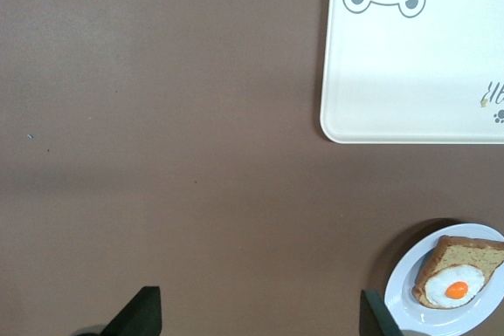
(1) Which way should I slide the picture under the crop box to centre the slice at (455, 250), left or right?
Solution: left
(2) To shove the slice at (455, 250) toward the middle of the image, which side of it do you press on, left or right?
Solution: right
